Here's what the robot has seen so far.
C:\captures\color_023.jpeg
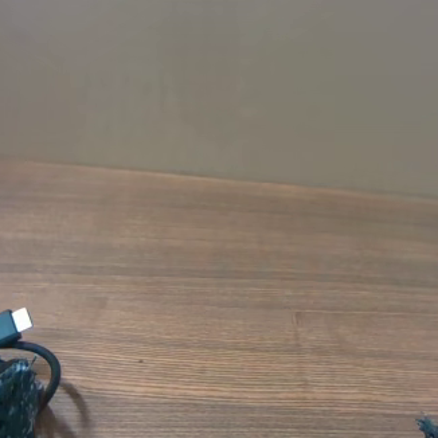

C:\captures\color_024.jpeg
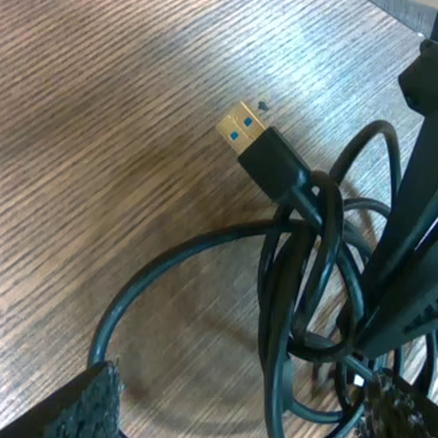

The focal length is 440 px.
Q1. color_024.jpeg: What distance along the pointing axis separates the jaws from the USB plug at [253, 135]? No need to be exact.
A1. ~6 centimetres

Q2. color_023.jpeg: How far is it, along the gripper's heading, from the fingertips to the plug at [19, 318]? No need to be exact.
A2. ~16 centimetres

